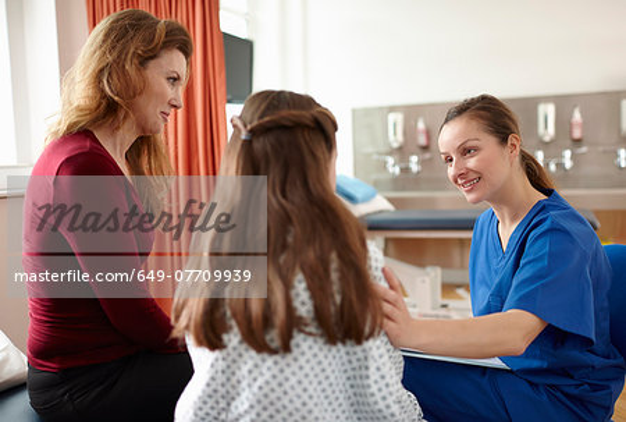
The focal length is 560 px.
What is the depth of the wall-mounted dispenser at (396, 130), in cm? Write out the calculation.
Edge pixels: (395, 111), (395, 149)
Actual size ≈ 28.5 cm
Apparent size = 149 − 111 = 38 px
Depth = focal length × actual size / apparent size = 560 × 28.5 / 38 = 420.0 cm
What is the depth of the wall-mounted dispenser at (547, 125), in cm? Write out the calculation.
Edge pixels: (546, 102), (546, 143)
Actual size ≈ 28.2 cm
Apparent size = 143 − 102 = 41 px
Depth = focal length × actual size / apparent size = 560 × 28.2 / 41 = 385.2 cm
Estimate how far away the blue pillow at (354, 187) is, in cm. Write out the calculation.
Edge pixels: (336, 176), (374, 197)
Actual size ≈ 27.3 cm
Apparent size = √((374 − 336)² + (197 − 176)²) = 43 px
Depth = focal length × actual size / apparent size = 560 × 27.3 / 43 = 355.5 cm
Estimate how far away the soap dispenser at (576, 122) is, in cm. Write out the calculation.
Edge pixels: (576, 106), (576, 142)
Actual size ≈ 24.5 cm
Apparent size = 142 − 106 = 36 px
Depth = focal length × actual size / apparent size = 560 × 24.5 / 36 = 381.1 cm
